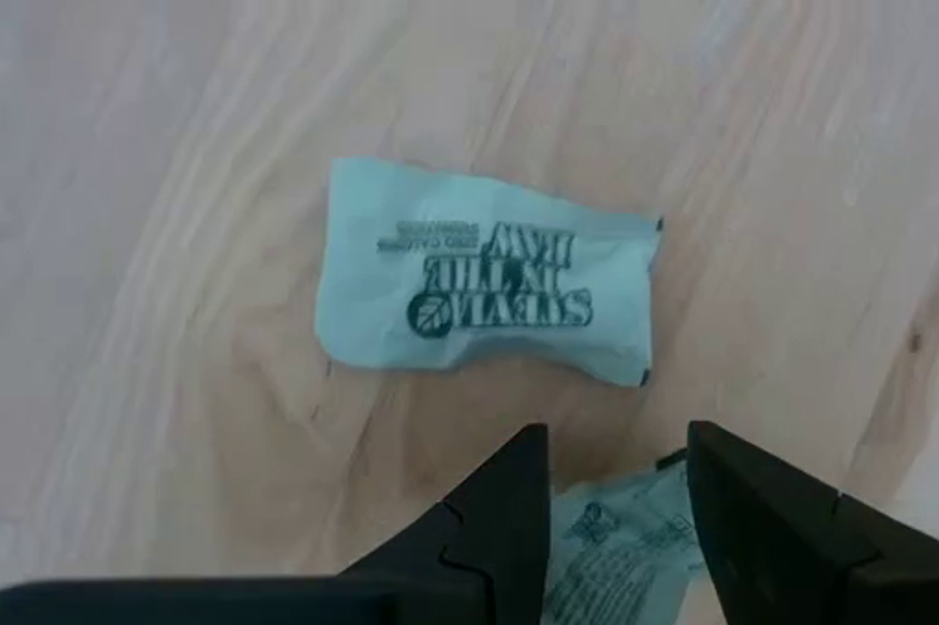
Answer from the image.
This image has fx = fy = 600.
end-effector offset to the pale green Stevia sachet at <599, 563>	0.3 cm left, then 2.2 cm down, then 0.8 cm back
